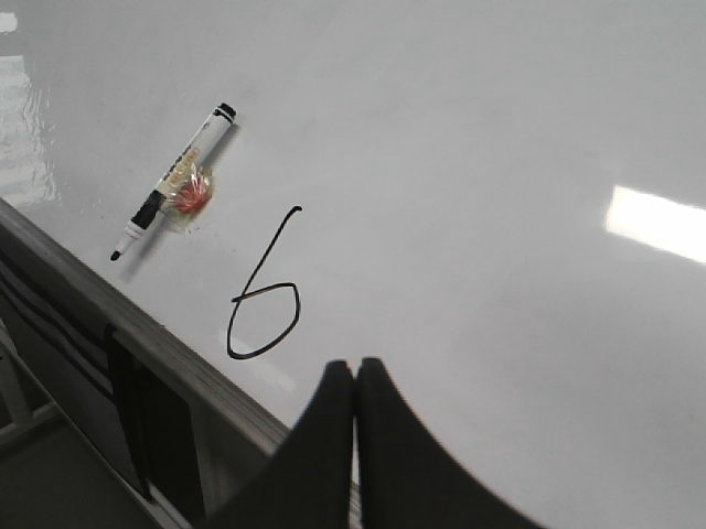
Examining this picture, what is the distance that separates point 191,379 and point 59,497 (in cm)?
108.9

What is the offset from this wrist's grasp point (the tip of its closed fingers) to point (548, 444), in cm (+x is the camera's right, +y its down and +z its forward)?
(8.9, 5.8, 13.9)

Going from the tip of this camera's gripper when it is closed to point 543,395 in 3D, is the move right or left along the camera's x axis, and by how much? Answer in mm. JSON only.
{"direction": "right", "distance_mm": 90}

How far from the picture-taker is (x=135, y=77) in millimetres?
507

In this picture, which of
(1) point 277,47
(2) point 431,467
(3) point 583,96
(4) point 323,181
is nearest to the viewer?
(2) point 431,467

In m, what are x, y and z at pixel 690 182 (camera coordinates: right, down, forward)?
(0.169, -0.036, 0.277)

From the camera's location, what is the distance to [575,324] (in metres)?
0.270

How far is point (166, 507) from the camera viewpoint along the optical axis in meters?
0.683

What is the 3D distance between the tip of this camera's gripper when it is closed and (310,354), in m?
0.208

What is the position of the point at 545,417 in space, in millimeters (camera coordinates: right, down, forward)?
(90, 79, 260)

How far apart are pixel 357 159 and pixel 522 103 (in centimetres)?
10.9

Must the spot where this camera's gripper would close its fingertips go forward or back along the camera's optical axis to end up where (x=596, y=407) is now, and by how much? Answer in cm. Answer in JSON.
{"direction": "forward", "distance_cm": 13.6}

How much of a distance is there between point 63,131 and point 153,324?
262mm

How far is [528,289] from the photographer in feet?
0.938

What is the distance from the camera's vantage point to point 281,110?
41.3 cm

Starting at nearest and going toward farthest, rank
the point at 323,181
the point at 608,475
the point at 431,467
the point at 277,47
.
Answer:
the point at 431,467 → the point at 608,475 → the point at 323,181 → the point at 277,47

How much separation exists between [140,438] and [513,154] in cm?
54.3

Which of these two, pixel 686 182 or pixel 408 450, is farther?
pixel 686 182

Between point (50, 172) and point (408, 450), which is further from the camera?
point (50, 172)

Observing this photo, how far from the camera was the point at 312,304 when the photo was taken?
0.332 meters

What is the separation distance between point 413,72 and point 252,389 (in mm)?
237

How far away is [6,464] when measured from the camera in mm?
1232

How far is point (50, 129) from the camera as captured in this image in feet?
1.746

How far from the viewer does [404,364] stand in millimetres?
296

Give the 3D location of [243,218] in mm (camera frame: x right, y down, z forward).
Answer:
(-81, -24, 381)

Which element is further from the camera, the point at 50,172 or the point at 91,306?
the point at 50,172

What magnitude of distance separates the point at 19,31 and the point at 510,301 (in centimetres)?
65.3
